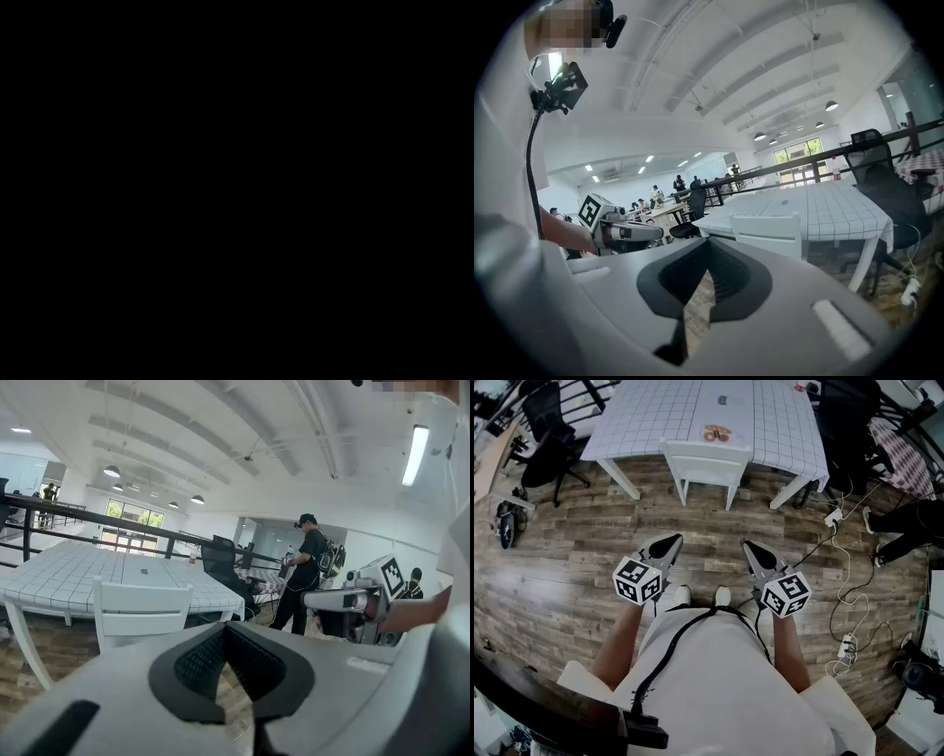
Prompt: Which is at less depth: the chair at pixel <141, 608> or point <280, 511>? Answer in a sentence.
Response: That's the chair at pixel <141, 608>.

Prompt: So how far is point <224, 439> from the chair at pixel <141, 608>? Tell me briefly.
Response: About 4.11 m apart.

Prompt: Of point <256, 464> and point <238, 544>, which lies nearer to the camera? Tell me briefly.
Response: Looks like point <256, 464>.

